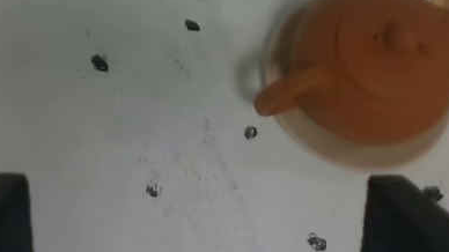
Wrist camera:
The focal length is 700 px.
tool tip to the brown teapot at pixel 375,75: 23.8 centimetres
